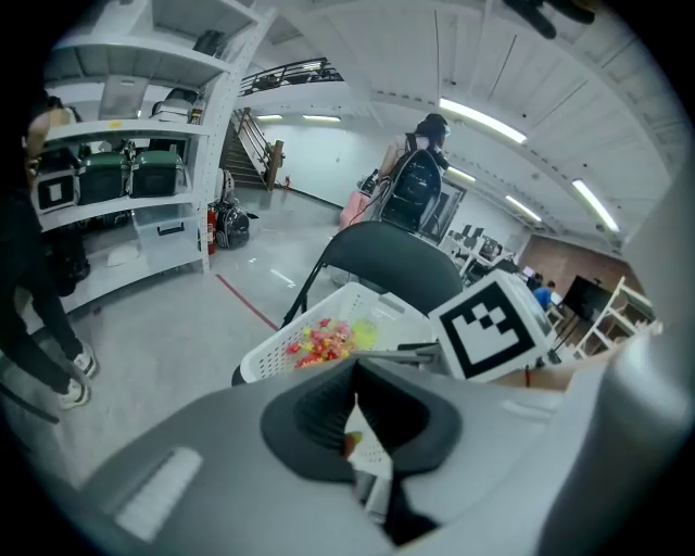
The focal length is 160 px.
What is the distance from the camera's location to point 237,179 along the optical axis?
2.91 meters

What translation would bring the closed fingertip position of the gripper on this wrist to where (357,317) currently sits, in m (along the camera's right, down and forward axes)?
(0.005, 0.058, 0.355)

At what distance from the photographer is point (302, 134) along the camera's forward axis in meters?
3.77

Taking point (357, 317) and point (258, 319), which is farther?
point (258, 319)

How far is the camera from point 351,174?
3838 millimetres

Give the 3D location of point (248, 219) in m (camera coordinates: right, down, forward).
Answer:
(-1.063, -0.602, 1.441)

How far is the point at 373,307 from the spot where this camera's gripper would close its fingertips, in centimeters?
33.5

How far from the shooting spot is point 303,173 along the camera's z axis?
4270mm

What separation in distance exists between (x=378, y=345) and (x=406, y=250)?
0.29 meters

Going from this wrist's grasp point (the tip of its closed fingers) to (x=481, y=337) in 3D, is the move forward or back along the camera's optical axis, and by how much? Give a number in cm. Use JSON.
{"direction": "back", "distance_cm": 2.1}

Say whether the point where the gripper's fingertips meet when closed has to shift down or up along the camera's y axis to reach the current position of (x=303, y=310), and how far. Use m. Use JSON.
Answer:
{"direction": "down", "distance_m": 0.057}

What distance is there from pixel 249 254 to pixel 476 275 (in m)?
3.35

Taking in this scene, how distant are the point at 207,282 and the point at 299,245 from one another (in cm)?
116.9

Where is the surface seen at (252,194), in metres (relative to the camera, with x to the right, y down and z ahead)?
(-2.147, -1.802, 2.949)

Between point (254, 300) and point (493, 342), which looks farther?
point (254, 300)

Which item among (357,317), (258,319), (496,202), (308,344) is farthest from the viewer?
(496,202)

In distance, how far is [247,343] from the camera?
30.29 inches

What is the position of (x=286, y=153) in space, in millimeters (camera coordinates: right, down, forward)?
(-2078, -3898, 4139)

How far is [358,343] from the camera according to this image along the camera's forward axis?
351mm

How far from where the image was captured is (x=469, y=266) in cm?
276.7

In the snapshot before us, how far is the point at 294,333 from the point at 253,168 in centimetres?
484.3

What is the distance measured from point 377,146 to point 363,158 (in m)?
0.46

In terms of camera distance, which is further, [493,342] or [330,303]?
[330,303]

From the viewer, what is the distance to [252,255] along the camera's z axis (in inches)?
57.47

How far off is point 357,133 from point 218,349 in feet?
16.25

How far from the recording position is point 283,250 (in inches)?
69.30

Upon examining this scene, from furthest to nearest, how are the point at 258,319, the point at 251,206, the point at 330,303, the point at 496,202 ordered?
the point at 496,202, the point at 251,206, the point at 258,319, the point at 330,303
